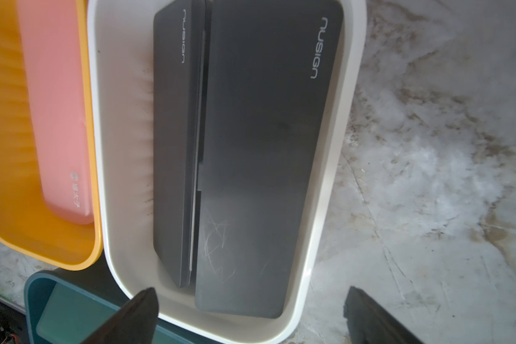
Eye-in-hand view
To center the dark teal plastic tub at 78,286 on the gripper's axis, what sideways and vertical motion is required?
Left 0.164 metres; down 0.080 metres.

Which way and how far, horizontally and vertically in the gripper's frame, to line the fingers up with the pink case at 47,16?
Left 0.184 metres; up 0.128 metres.

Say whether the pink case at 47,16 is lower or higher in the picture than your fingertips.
Higher.

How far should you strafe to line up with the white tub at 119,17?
Left 0.091 metres.

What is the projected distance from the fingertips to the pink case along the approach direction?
0.162 metres.

